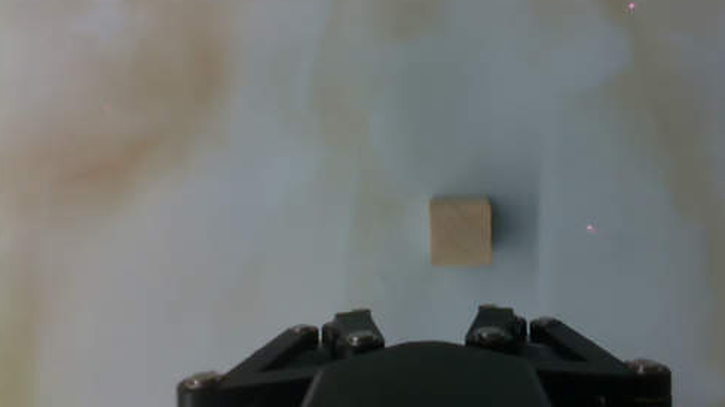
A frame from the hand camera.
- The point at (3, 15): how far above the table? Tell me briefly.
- Measured up from the table, the point at (3, 15) is at 0 millimeters.
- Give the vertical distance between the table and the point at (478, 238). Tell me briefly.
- Relative to the table, the height of the point at (478, 238) is 29 millimeters.
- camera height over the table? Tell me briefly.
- The camera is 358 millimeters above the table.
